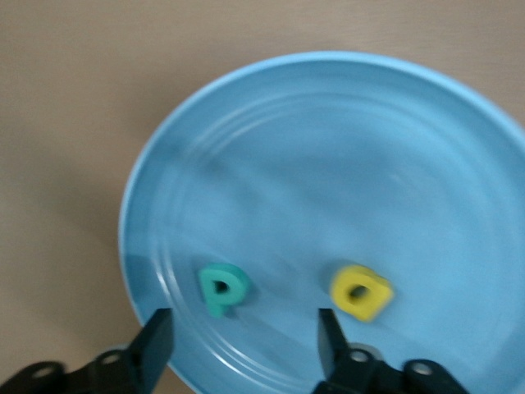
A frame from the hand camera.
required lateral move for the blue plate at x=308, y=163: Right
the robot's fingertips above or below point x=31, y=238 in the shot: Below
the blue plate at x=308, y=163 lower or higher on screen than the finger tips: Higher
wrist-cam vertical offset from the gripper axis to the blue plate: 0.08 metres up
